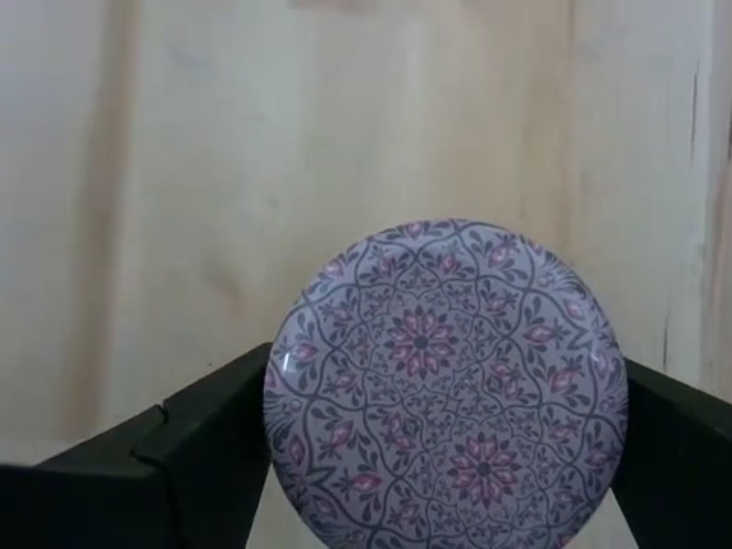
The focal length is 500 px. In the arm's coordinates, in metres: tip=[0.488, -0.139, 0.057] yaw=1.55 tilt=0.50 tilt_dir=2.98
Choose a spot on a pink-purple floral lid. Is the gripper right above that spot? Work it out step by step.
Pink-purple floral lid: pixel (447, 380)
Going straight down, the gripper lands at: (432, 365)
Offset right in the image ≈ -0.002 m
Offset up in the image ≈ -0.001 m
Image right, in the arm's axes = (cos(yaw), sin(yaw)) = (cos(1.55), sin(1.55)) = (0.021, 1.000)
Image up, in the arm's axes = (-sin(yaw), cos(yaw)) = (-1.000, 0.021)
Move = offset right × image right + offset up × image up = -0.002 × (0.021, 1.000) + (-0.001) × (-1.000, 0.021) = (0.001, -0.002) m
Goal = tip + move = (0.488, -0.139) + (0.001, -0.002) = (0.489, -0.141) m
Length of the move = √(0.001² + (-0.002)²) = 0.002 m
Lined up (within 0.02 m)? 0.002 < 0.02, so yes
